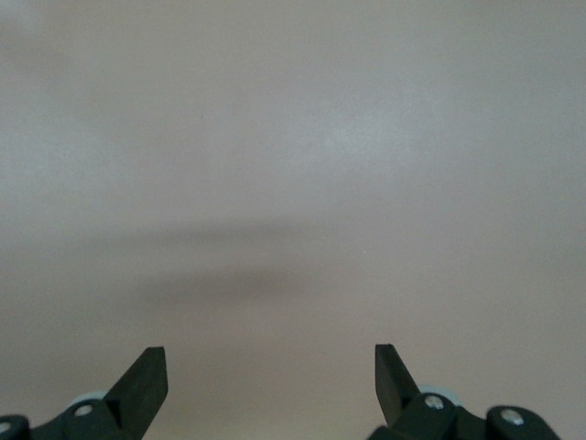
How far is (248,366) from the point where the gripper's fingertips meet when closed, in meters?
0.510

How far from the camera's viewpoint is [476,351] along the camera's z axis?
0.614m

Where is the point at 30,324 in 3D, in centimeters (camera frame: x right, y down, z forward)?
(-47.5, 18.6, 63.0)

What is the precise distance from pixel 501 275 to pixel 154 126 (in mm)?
633

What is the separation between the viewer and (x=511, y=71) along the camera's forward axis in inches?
21.88

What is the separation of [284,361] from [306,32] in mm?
552

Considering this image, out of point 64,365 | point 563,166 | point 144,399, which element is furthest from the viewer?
point 64,365

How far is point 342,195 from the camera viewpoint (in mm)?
588

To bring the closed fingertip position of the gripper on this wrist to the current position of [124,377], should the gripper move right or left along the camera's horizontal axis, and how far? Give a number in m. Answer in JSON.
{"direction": "left", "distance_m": 0.050}

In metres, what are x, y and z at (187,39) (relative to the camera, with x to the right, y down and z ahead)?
(-0.173, -0.291, 0.564)

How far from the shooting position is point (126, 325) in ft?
2.052

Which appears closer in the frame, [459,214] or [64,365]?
[459,214]

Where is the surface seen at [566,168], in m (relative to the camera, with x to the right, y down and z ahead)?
(0.442, -0.087, 0.572)

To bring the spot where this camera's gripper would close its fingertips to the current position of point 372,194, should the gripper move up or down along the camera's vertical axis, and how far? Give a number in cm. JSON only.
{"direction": "up", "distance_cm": 10.4}

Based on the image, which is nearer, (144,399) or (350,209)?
(144,399)

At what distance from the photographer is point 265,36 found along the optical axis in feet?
1.837

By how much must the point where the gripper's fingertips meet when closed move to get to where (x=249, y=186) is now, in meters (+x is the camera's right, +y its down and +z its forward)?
(-0.065, -0.118, 0.427)

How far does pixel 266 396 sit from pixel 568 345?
534 millimetres

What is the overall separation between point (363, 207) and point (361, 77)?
209 millimetres

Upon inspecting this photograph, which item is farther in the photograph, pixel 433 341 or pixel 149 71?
pixel 433 341

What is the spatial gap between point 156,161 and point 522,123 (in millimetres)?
601

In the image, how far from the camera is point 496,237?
589 millimetres

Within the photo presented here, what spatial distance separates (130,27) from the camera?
0.564 meters

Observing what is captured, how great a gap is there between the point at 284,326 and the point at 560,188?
1.690 feet

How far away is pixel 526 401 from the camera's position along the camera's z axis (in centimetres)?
62.3

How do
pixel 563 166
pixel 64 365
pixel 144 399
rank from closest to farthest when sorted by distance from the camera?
pixel 144 399 < pixel 563 166 < pixel 64 365

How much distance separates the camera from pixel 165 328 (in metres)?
0.624
